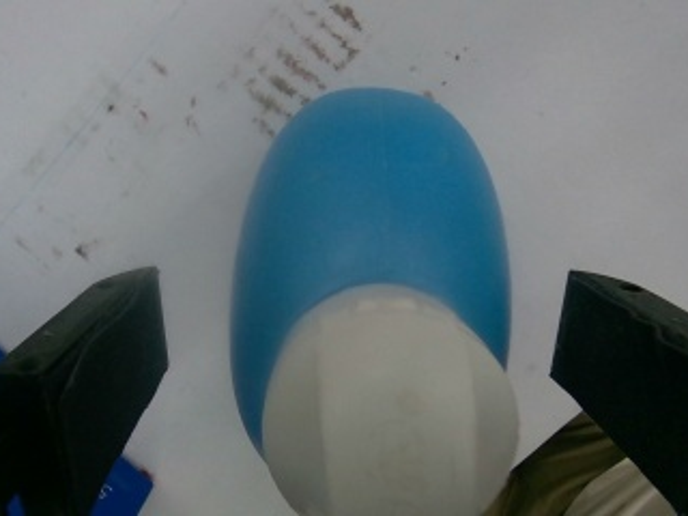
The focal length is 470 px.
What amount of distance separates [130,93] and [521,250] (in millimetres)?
215

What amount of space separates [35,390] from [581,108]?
0.257 meters

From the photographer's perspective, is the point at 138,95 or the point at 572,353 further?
the point at 138,95

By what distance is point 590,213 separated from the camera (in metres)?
0.248

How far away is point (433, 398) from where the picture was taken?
49 mm

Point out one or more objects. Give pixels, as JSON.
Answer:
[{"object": "bottle", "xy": [373, 235]}]

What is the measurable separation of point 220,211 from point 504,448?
21.2 cm

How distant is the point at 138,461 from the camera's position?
261 millimetres

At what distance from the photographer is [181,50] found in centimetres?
22.3

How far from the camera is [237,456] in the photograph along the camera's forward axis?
263mm

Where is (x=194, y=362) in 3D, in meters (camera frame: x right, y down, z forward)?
(-0.083, 0.058, 0.252)

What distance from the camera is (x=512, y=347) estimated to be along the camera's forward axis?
0.259 metres

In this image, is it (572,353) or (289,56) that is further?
(289,56)

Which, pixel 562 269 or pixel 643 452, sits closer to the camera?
pixel 643 452

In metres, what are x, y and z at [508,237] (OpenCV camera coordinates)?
(0.085, -0.011, 0.249)

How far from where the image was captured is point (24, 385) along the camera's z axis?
2.29 inches

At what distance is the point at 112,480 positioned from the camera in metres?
0.242

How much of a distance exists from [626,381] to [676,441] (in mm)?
12
